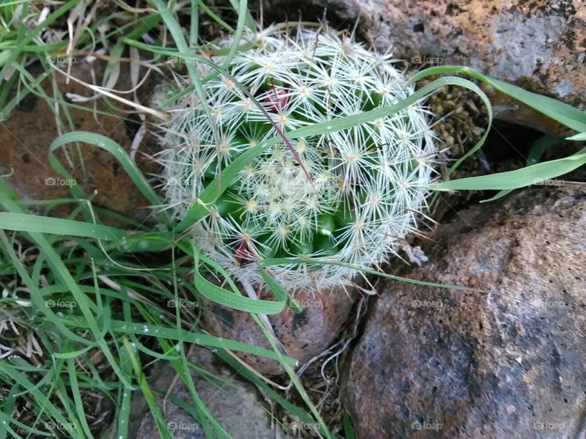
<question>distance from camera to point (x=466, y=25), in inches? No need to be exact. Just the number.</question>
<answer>8</answer>
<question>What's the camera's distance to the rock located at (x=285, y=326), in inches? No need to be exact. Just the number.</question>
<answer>9</answer>
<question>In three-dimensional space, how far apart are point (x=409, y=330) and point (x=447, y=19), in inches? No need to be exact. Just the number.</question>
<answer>3</answer>
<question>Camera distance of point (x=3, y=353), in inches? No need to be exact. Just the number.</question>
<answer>9</answer>
